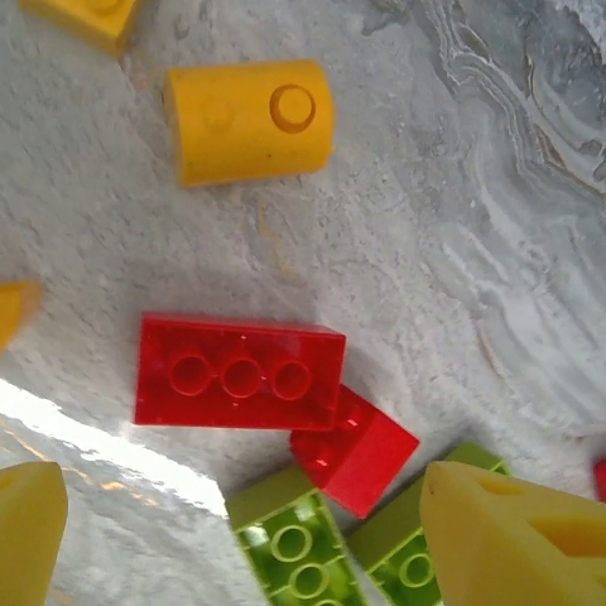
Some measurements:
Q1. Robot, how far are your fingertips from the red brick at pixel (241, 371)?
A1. It measures 63 millimeters.

